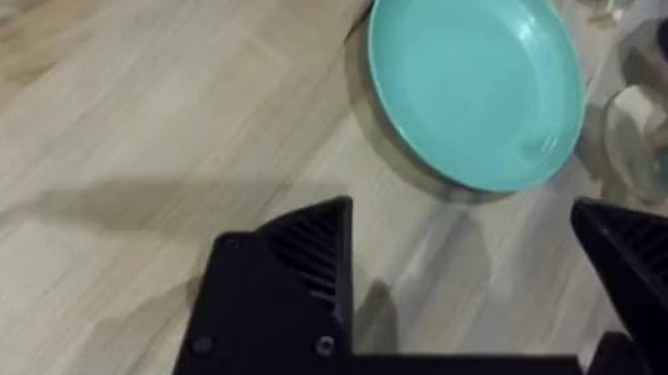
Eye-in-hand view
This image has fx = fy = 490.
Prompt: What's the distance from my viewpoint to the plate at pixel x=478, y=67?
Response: approx. 35.1 centimetres

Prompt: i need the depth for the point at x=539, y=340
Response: approx. 33.0 centimetres

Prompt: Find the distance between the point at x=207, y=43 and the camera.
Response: approx. 29.4 centimetres

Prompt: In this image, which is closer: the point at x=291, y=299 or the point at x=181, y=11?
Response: the point at x=291, y=299

